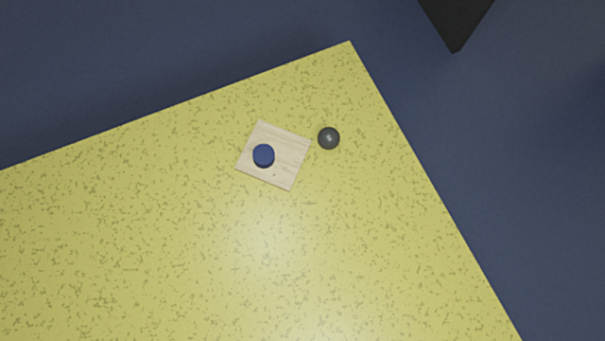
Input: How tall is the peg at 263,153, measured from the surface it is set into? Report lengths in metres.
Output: About 0.031 metres.
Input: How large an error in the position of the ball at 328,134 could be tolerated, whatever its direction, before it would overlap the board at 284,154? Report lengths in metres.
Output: About 0.014 metres.
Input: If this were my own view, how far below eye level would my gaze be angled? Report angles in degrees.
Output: About 71°.
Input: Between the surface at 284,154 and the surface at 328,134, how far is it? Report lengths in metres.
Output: About 0.117 metres.
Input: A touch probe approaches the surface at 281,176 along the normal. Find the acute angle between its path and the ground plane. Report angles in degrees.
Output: About 89°.
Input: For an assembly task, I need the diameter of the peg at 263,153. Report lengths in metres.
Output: About 0.053 metres.
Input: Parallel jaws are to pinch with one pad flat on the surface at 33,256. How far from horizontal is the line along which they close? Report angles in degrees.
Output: About 90°.
